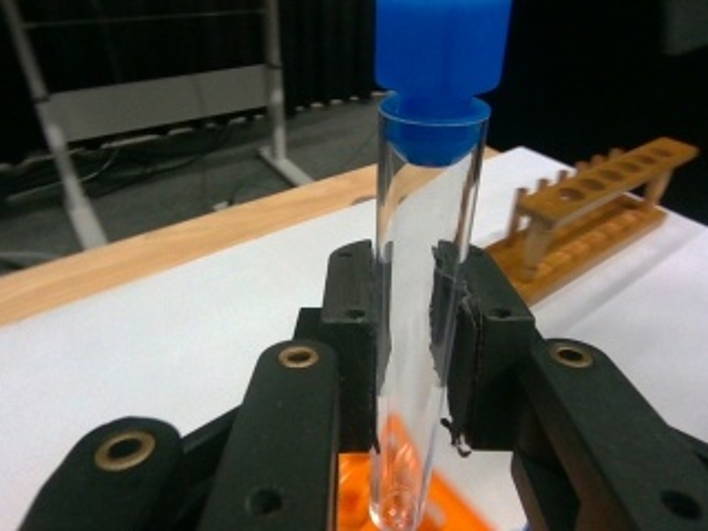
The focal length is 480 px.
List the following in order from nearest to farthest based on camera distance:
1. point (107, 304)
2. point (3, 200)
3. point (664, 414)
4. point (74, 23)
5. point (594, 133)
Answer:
point (664, 414) < point (107, 304) < point (594, 133) < point (3, 200) < point (74, 23)

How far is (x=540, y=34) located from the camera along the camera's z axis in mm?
1120

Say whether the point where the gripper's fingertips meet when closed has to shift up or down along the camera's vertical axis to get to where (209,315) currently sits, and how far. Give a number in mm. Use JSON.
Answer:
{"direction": "down", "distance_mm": 31}

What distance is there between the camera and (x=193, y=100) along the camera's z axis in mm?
1694

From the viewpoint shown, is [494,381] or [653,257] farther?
[653,257]

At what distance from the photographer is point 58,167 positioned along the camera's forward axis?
4.970 ft

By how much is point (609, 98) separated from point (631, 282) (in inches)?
28.84

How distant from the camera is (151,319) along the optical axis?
1.194 ft

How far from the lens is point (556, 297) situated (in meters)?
0.40

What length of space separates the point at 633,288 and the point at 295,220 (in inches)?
13.14

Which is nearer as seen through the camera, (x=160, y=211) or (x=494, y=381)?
(x=494, y=381)

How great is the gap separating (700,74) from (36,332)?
1017 mm

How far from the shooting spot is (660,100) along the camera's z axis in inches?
34.87

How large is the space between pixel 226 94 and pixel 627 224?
5.193ft

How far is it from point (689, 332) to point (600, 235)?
119 mm

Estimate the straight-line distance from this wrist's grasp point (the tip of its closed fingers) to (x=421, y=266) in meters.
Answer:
0.04

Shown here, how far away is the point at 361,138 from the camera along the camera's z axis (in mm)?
2265

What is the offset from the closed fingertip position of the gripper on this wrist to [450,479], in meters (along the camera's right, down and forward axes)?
(0.043, 0.113, 0.157)

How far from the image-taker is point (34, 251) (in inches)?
58.15

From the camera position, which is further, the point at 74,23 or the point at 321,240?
the point at 74,23

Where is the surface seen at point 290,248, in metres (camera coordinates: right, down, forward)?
(-0.058, -0.015, 0.444)

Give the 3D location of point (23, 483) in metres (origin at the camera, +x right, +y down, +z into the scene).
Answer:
(-0.179, 0.118, 0.260)

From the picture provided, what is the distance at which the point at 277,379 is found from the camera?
0.07 m

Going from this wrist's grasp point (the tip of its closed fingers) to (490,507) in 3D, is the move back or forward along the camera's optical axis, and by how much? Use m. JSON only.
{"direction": "forward", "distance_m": 0.144}

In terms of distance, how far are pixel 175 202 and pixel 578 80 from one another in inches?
52.50

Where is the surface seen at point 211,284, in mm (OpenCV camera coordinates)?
(-118, 16, 400)

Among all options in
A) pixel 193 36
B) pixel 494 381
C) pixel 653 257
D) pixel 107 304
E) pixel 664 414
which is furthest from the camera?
pixel 193 36
